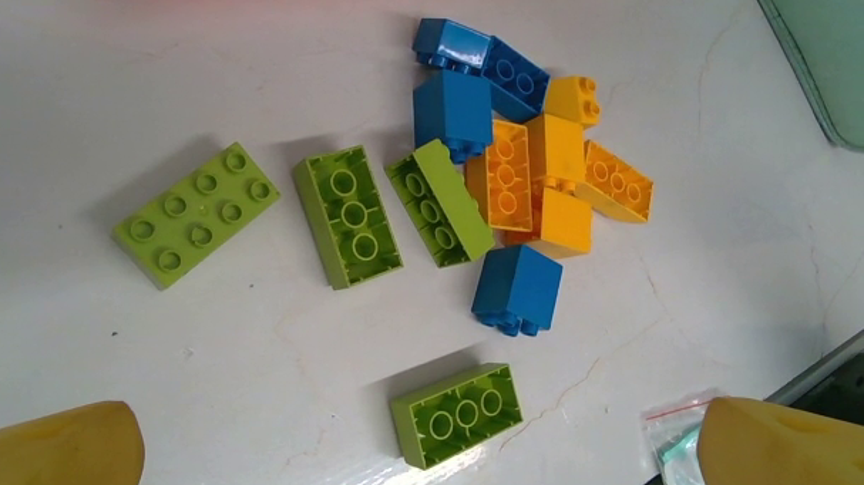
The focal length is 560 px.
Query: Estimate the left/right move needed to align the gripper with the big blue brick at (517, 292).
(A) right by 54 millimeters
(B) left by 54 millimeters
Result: (A) right by 54 millimeters
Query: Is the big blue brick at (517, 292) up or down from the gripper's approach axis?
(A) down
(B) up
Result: (A) down
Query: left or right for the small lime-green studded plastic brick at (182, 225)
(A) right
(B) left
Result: (B) left
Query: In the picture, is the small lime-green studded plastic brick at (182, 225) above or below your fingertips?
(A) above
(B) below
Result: (A) above
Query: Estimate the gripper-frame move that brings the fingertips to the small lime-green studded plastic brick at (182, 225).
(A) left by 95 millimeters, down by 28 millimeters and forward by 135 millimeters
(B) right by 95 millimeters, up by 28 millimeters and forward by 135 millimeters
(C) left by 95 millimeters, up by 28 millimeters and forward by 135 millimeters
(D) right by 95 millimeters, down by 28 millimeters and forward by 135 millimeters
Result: (A) left by 95 millimeters, down by 28 millimeters and forward by 135 millimeters
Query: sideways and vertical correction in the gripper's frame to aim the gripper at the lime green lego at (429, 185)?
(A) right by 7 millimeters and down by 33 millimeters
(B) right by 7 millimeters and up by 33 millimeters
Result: (A) right by 7 millimeters and down by 33 millimeters
